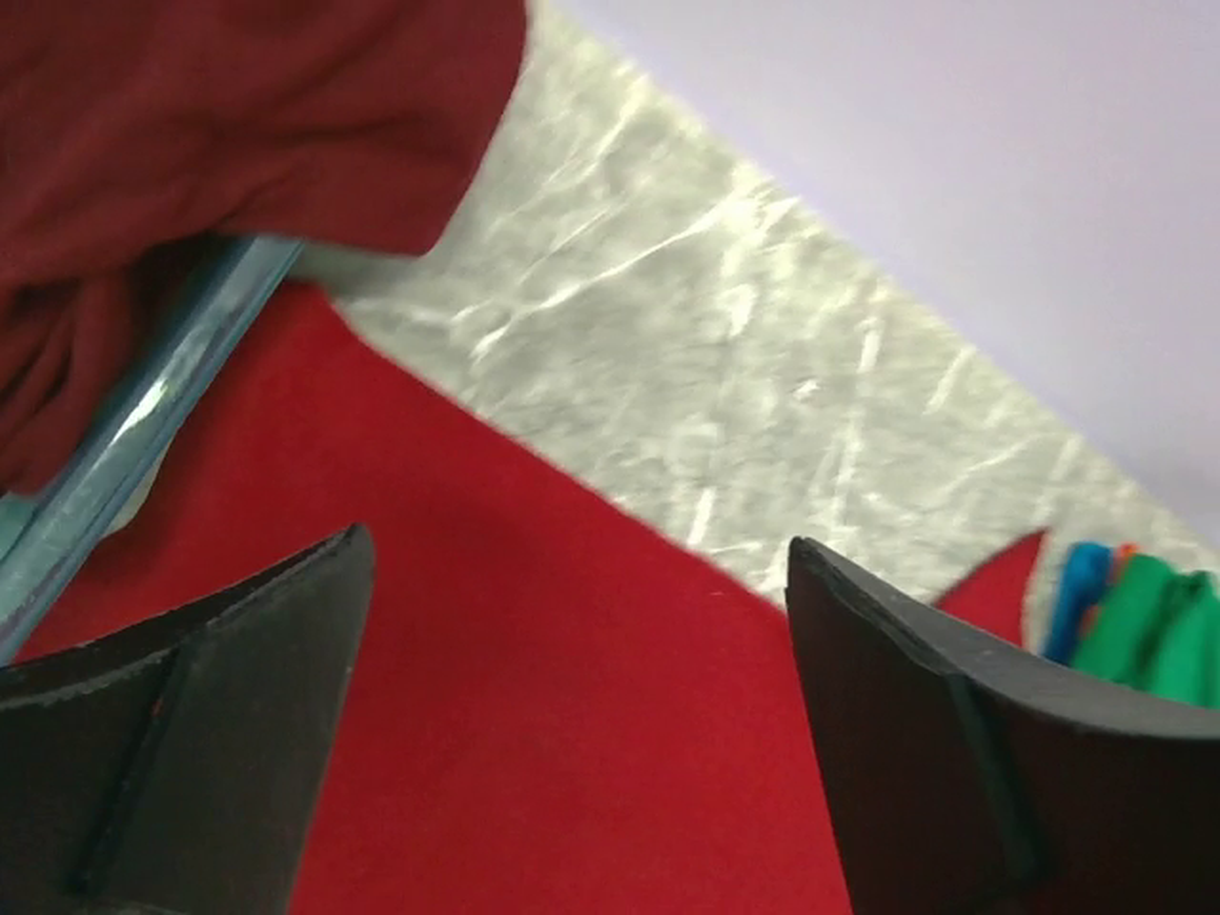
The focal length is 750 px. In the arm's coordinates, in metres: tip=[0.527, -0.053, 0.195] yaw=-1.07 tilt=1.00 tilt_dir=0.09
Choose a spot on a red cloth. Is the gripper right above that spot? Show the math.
Red cloth: pixel (162, 119)
Where the gripper would land: (363, 505)
Offset right in the picture ≈ -0.073 m
Offset up in the picture ≈ 0.091 m
Picture right, in the arm's axes = (cos(yaw), sin(yaw)) = (cos(-1.07), sin(-1.07)) = (0.480, -0.877)
Picture up, in the arm's axes = (-sin(yaw), cos(yaw)) = (0.877, 0.480)
Move = offset right * picture right + offset up * picture up = -0.073 * (0.480, -0.877) + 0.091 * (0.877, 0.480) = (0.045, 0.108) m
Target = tip + move = (0.527, -0.053) + (0.045, 0.108) = (0.572, 0.055) m
Length of the move = sqrt(0.045^2 + 0.108^2) = 0.117 m
Lined up (within 0.02 m)? 0.117 >= 0.02, so no
